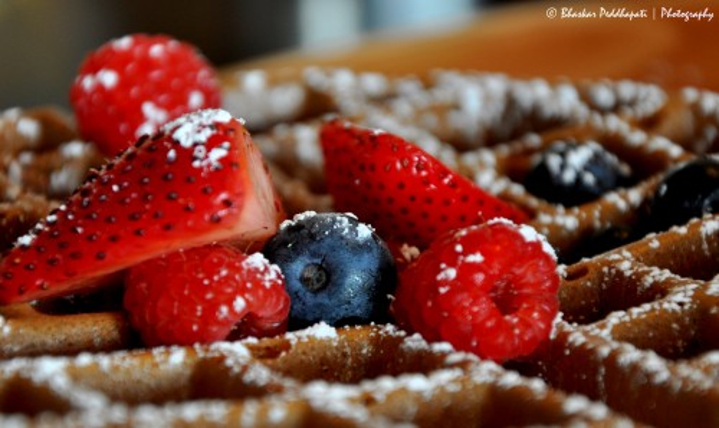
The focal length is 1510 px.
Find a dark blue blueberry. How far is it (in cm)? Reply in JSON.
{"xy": [332, 270], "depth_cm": 18.4}
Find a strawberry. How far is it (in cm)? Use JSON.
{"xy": [401, 185], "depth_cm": 20.3}
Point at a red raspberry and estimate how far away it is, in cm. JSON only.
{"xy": [482, 290], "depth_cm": 17.6}
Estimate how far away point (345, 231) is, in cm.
18.6
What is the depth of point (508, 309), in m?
0.180
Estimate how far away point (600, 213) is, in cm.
21.9
